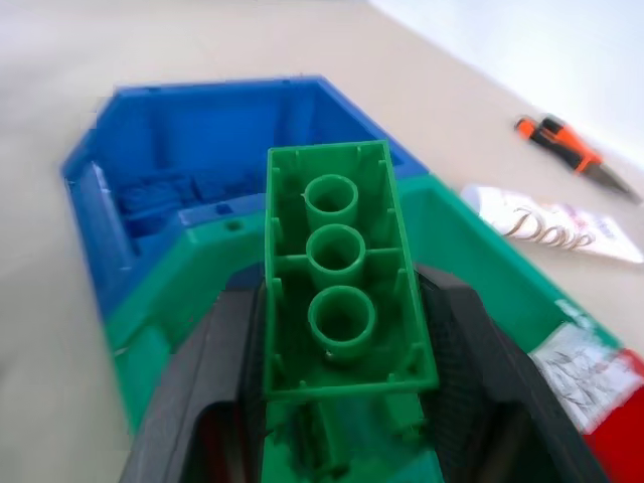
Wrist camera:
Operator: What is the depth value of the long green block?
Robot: About 7.7 centimetres.
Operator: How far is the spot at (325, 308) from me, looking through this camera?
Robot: About 7.9 centimetres.
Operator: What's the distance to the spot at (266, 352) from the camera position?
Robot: About 6.9 centimetres.
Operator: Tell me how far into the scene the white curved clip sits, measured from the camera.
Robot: I can't spot any white curved clip.
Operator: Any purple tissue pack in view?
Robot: Nope.
